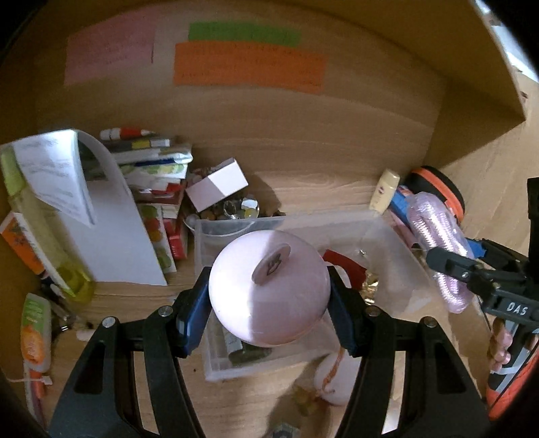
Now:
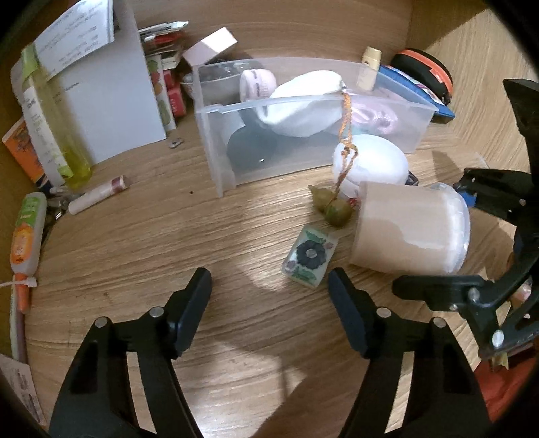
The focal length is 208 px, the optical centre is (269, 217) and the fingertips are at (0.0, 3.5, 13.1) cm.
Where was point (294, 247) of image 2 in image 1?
[271, 433]
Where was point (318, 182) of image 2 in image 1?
[301, 379]
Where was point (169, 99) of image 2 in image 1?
[170, 246]
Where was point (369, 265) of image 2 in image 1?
out of view
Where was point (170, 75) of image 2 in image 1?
[171, 223]
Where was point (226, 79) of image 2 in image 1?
[231, 235]
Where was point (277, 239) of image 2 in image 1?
[262, 421]
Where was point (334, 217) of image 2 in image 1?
[306, 412]
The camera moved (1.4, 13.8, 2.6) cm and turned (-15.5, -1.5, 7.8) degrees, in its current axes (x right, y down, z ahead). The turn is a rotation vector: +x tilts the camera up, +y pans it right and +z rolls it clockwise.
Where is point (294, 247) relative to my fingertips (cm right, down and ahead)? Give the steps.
Same point in image 1: (271, 433)
Lens distortion: too large to triangulate
Estimated depth ≈ 12.7 cm
Right of the camera = (x − centre x) × depth ÷ focal length = (294 − 269) × 12.7 ÷ 208 = 1.5 cm
Down from the camera = (y − centre y) × depth ÷ focal length = (247 − 217) × 12.7 ÷ 208 = 1.8 cm
From the fingertips = (right, down, depth) − fingertips = (1.5, 1.8, 12.7) − (0.0, 3.5, 13.1) = (1.5, -1.7, -0.4) cm
Between the fingers? maybe
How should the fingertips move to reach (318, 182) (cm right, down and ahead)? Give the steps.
Same point in image 1: (301, 379)
Lens distortion: too large to triangulate
Estimated depth ≈ 17.9 cm
Right of the camera ≈ 4.4 cm
Down from the camera ≈ -3.1 cm
From the fingertips = (right, down, depth) − fingertips = (4.4, -3.1, 17.9) − (0.0, 3.5, 13.1) = (4.4, -6.6, 4.8) cm
Between the fingers? no
